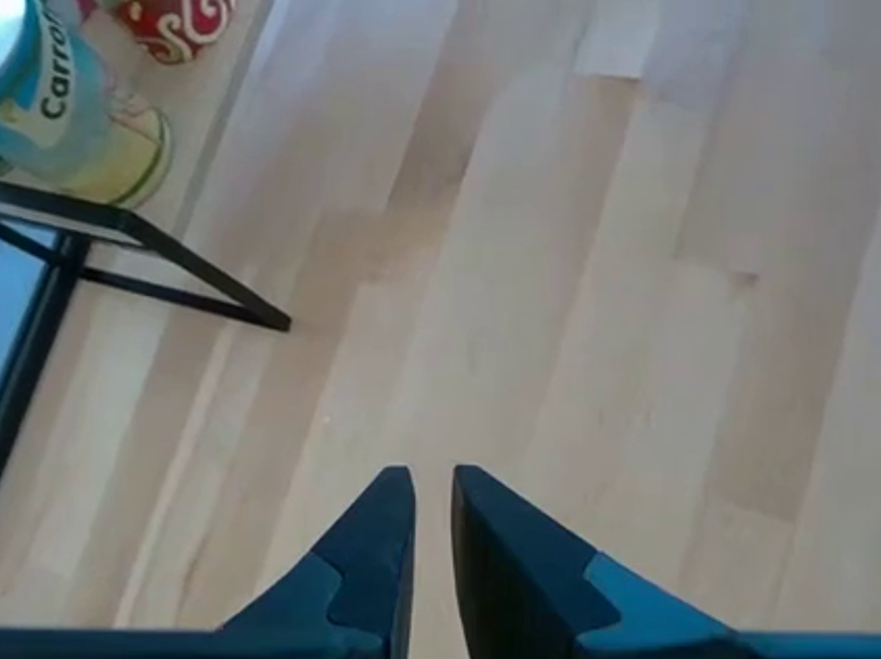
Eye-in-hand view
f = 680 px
What's the distance between the gripper's fingertips and the can at 3,71 in centimeters? Digits only.
26
